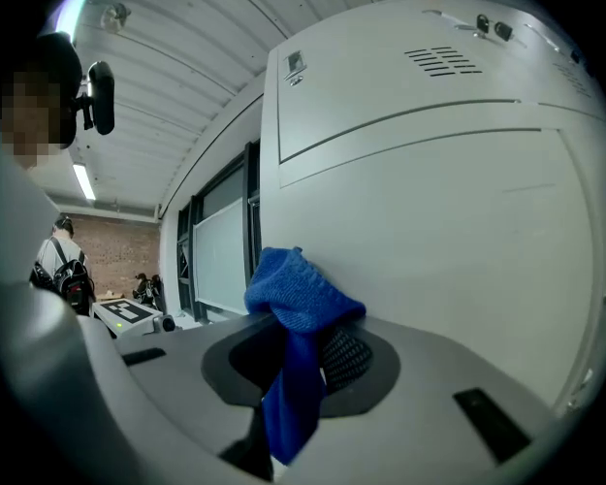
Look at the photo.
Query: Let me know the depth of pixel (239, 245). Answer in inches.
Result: Approx. 60.1 in
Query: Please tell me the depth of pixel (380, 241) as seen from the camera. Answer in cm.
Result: Approx. 9.2 cm
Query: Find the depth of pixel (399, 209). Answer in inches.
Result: Approx. 3.4 in
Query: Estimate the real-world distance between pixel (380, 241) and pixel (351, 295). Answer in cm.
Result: Approx. 4.3 cm
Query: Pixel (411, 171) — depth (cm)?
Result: Approx. 8.1 cm
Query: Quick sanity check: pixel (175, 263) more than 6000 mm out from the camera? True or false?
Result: False
